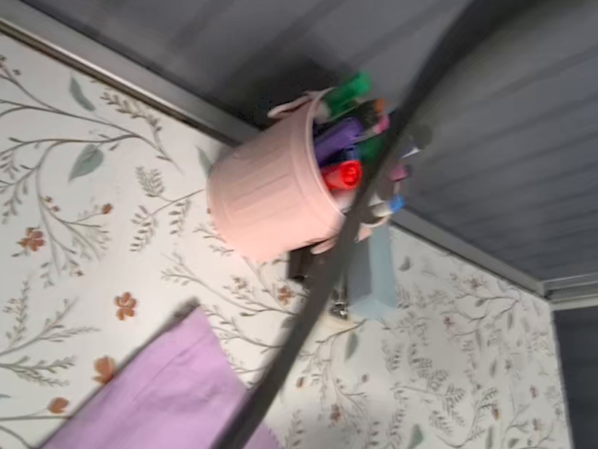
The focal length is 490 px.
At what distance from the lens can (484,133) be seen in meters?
0.48

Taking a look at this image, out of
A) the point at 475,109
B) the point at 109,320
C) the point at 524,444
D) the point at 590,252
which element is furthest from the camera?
the point at 590,252

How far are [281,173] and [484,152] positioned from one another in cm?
26.7

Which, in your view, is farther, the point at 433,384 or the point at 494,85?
the point at 433,384

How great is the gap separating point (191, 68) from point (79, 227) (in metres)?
0.16

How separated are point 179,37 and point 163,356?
8.63 inches

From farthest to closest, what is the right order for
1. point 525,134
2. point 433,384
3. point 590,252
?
point 590,252
point 433,384
point 525,134

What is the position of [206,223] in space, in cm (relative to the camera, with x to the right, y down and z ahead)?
(-7.3, -0.1, 37.8)

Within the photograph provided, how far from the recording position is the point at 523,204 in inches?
24.12

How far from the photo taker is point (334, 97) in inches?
12.59

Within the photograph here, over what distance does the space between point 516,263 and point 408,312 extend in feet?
1.11

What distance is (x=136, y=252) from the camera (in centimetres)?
33.0

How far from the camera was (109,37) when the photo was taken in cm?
36.1

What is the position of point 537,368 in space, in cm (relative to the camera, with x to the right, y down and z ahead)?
(33.4, 19.0, 73.6)

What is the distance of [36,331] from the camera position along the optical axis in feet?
0.90

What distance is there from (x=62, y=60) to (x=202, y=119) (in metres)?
0.12

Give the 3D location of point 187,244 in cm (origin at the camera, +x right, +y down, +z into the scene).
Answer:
(-8.4, 1.4, 36.1)

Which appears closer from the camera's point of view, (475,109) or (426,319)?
(475,109)

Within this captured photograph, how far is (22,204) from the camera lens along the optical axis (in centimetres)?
28.4

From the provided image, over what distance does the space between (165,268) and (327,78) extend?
19.4 cm

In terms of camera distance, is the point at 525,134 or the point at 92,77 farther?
the point at 525,134

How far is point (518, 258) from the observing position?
0.78 m

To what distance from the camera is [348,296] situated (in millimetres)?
418
